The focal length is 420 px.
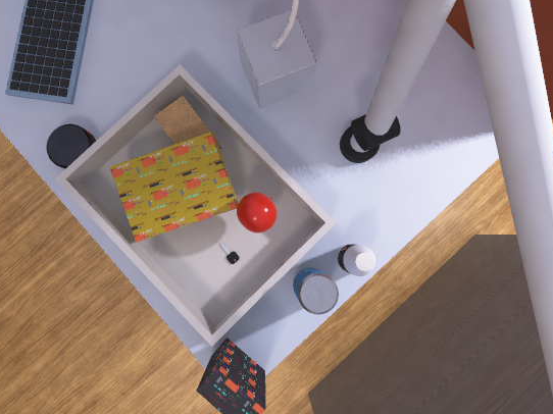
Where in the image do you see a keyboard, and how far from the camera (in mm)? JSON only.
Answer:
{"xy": [54, 24], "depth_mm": 803}

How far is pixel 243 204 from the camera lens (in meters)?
0.695

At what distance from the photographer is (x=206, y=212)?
0.725 meters

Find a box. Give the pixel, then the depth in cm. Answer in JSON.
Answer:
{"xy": [174, 187], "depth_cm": 72.2}

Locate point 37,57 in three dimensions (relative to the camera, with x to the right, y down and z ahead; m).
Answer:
(-0.468, -0.292, 0.798)

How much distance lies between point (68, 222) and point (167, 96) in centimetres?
97.5

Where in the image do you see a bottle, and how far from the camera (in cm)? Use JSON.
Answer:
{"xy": [356, 259], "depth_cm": 69.4}

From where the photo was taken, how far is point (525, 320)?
934 mm

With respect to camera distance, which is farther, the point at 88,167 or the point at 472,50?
the point at 472,50

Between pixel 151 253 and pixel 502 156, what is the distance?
2.049 feet

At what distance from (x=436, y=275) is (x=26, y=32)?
4.641 ft

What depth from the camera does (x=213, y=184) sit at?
72.1cm

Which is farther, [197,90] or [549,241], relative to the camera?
[197,90]

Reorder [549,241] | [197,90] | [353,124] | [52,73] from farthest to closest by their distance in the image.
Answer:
1. [52,73]
2. [197,90]
3. [353,124]
4. [549,241]

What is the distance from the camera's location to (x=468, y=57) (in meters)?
0.841

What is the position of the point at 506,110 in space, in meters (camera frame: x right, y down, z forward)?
(0.182, -0.076, 0.334)

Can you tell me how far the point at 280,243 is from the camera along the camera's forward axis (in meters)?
0.801

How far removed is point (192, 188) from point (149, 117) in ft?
0.600

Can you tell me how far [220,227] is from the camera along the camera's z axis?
2.624 ft

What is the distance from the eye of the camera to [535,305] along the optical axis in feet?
1.328
